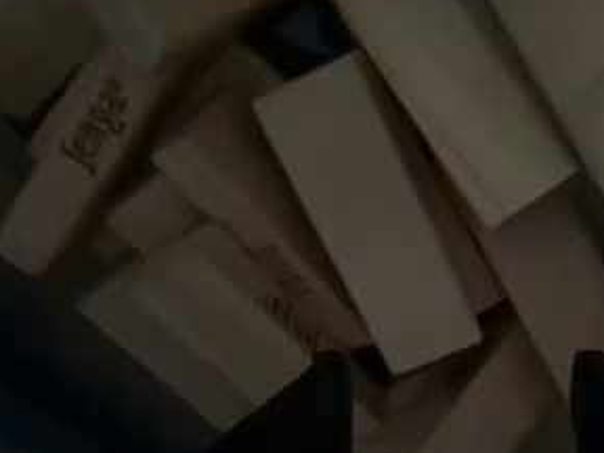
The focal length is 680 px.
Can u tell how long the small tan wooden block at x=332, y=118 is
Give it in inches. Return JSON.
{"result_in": 3}
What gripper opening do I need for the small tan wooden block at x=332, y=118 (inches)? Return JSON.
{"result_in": 1}
